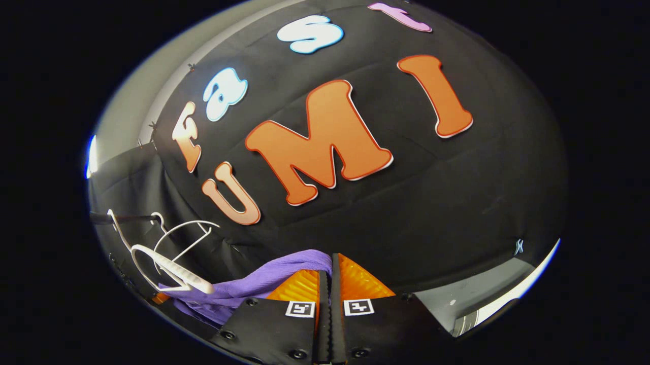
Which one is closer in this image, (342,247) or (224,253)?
(342,247)

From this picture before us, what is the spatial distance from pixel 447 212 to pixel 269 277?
0.625 m

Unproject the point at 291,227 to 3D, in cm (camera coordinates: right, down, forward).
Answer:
(-14.0, 19.2, 63.1)

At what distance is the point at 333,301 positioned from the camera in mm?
66

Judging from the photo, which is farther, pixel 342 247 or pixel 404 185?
pixel 342 247

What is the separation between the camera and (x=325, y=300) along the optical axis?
2.68 inches

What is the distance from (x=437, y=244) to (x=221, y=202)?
3.357 feet

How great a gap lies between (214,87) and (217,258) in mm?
1156

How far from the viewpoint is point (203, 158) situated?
55.7cm

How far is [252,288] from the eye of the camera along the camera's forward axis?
114mm

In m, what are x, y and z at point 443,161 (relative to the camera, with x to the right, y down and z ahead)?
(0.370, -0.087, 0.409)

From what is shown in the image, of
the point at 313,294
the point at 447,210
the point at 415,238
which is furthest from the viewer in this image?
the point at 415,238

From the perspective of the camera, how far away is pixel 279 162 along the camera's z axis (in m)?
0.491

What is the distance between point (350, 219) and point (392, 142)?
325mm

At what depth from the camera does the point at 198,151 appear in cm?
55.2

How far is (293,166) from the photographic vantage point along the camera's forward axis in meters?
0.487

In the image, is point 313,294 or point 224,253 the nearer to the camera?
point 313,294

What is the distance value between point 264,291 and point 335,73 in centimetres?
55.3

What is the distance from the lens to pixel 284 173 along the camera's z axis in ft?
1.655

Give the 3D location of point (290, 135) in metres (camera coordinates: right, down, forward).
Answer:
(-0.107, -0.171, 0.451)

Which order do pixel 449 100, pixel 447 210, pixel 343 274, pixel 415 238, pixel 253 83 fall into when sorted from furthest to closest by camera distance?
pixel 415 238 > pixel 447 210 > pixel 253 83 > pixel 449 100 > pixel 343 274

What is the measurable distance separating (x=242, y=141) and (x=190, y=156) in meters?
0.383

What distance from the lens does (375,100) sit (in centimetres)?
37.8
